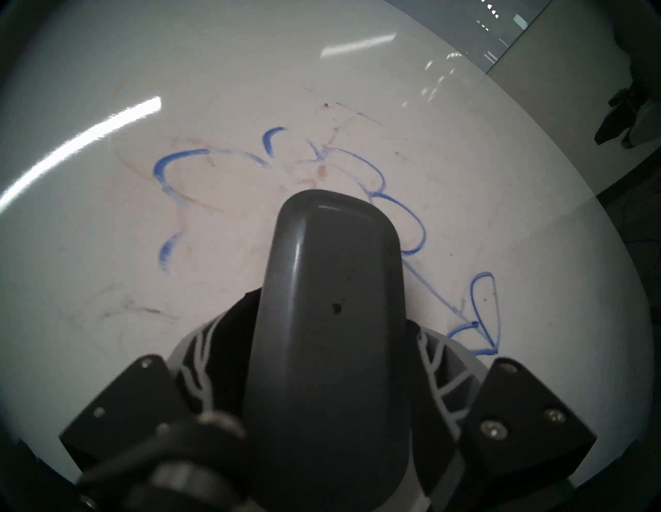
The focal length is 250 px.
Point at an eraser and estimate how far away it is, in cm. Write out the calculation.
Position in the image: (329, 303)
Endpoints: (251, 350), (400, 350)
Apparent size = 400 - 251 = 149 px
Physical size ≈ 5.4 cm
Distance from the camera = focal length · physical size / apparent size = 250 · 5.4 / 149 = 9.1 cm
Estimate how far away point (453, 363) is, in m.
0.079
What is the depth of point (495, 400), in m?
0.055
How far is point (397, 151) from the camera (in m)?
0.204
